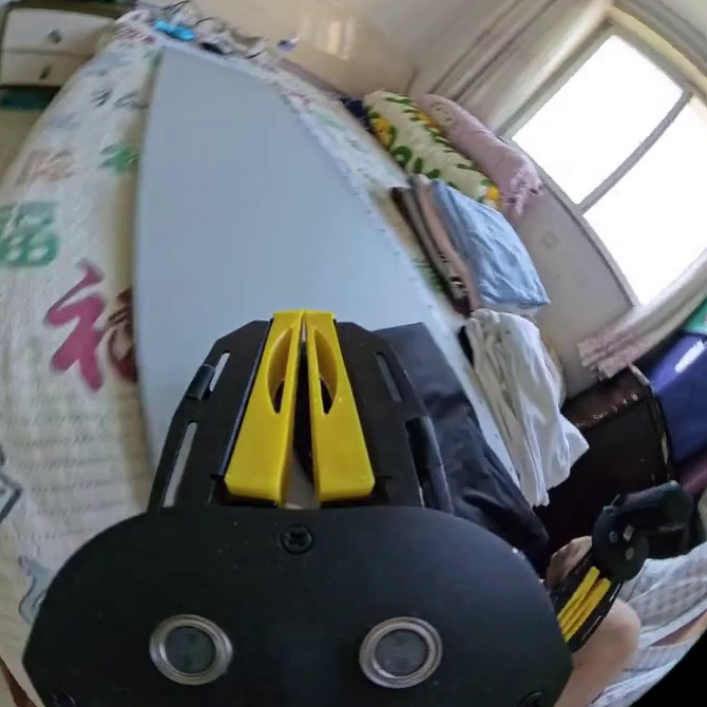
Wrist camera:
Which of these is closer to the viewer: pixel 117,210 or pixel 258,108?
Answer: pixel 117,210
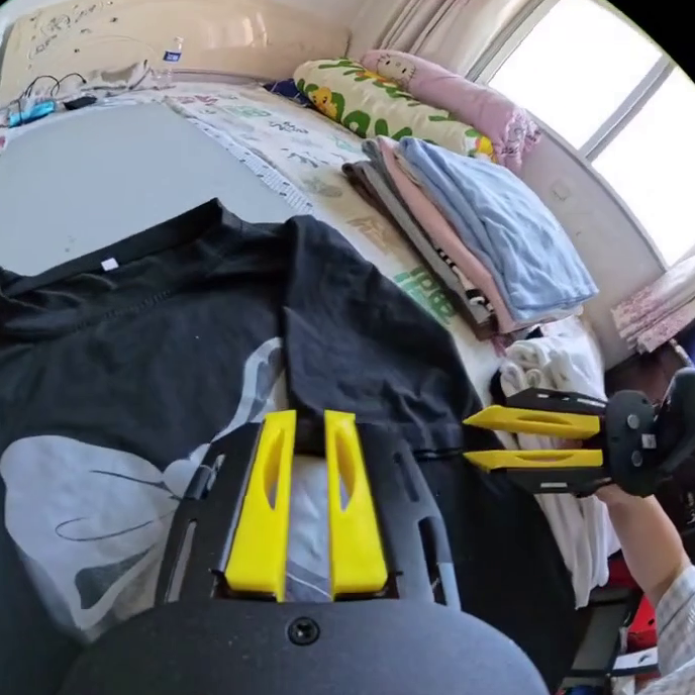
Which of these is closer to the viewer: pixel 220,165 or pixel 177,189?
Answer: pixel 177,189
